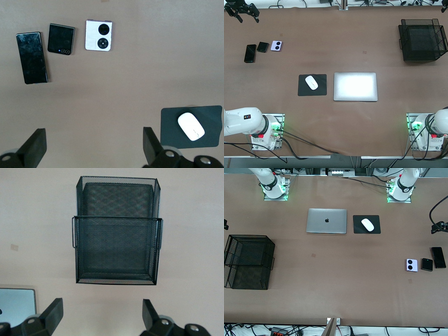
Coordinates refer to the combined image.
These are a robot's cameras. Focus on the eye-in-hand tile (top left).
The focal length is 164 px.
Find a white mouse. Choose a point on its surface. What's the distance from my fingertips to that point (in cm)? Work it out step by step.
Where the fingertips would meet: at (95, 130), depth ≈ 16.4 cm
White mouse: at (191, 126), depth ≈ 52.9 cm
Ahead = object depth - fingertip depth = 52.9 - 16.4 = 36.5 cm
Right of the fingertips ≈ 28.9 cm
Down from the fingertips ≈ 12.5 cm
Distance = √(ahead² + right² + down²) = √(36.5² + 28.9² + 12.5²) = 48.2 cm
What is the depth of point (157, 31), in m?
0.484
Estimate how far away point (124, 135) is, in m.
0.563
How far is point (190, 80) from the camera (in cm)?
51.9
